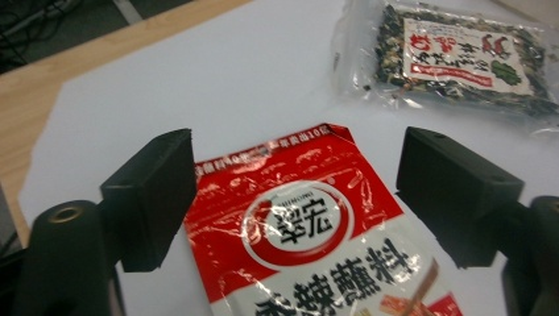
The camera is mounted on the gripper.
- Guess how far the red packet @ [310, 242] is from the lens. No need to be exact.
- Depth: 20 centimeters.
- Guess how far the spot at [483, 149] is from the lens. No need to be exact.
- Depth: 26 centimeters.
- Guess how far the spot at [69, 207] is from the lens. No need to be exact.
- Depth: 7 centimeters.
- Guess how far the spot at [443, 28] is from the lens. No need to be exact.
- Depth: 32 centimeters.
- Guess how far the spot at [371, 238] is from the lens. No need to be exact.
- Depth: 21 centimeters.
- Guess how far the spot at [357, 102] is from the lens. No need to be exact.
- Depth: 28 centimeters.
